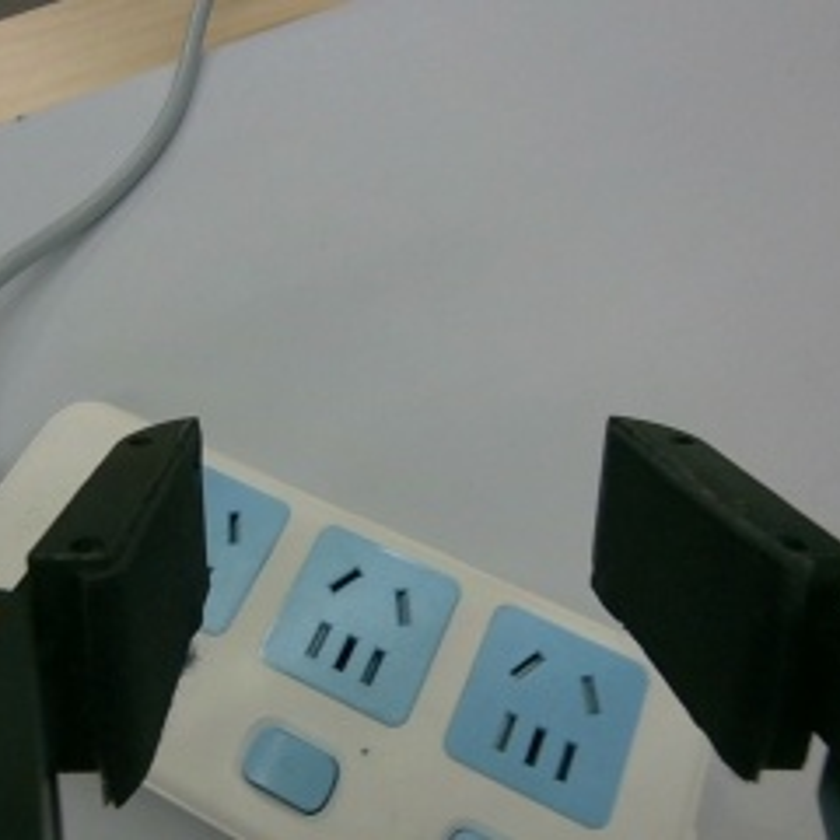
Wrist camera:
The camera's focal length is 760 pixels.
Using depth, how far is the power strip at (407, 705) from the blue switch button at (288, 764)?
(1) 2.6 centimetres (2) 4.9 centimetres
(1) 2.6 centimetres
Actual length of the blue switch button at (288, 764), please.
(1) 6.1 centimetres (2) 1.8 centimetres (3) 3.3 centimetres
(2) 1.8 centimetres
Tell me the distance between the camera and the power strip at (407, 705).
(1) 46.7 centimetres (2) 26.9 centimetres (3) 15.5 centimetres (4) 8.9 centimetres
(3) 15.5 centimetres
